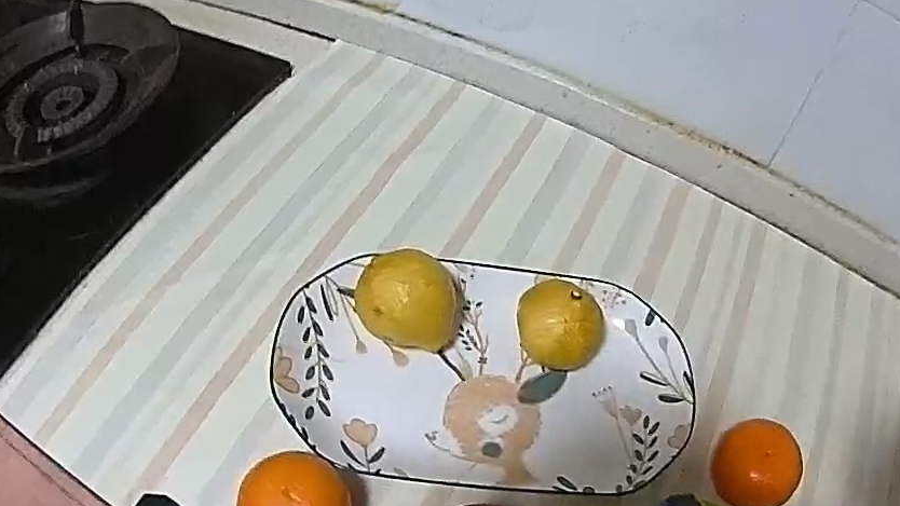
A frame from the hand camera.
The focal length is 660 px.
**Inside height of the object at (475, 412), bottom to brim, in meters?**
0.019

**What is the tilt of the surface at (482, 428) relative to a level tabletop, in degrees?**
4

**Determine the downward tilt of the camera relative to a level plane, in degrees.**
53

